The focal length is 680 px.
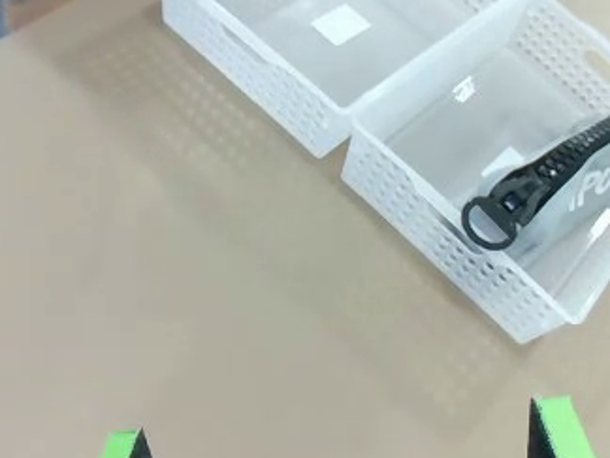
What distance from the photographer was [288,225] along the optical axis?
50.7cm

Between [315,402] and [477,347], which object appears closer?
[315,402]

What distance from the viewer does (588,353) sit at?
51.1 cm

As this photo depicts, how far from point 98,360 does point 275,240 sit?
0.155 meters

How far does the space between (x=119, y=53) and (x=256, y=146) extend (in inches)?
5.76

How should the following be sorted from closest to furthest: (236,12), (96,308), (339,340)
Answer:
(96,308) < (339,340) < (236,12)

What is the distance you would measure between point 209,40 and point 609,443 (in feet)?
1.493

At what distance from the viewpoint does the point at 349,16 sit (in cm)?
63.3

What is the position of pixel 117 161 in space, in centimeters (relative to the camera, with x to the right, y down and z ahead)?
(-14.1, -5.1, 49.9)

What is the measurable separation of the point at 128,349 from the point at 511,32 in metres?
0.471

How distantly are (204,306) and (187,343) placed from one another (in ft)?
0.099

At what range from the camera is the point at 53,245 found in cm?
45.4

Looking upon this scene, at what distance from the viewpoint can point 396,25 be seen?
64.0cm

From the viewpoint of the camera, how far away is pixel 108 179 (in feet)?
1.609

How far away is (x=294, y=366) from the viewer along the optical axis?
1.488ft

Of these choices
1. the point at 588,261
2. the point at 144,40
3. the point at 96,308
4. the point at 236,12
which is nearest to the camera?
the point at 96,308

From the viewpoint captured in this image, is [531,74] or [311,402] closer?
[311,402]

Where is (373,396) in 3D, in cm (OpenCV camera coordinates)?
(4.7, 11.4, 45.5)

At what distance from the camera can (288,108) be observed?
20.68 inches

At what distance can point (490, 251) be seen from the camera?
0.452 m

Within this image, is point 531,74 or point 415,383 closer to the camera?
point 415,383

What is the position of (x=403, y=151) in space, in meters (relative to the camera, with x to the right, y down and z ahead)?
(0.082, -0.064, 0.562)

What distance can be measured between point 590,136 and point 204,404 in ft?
1.125
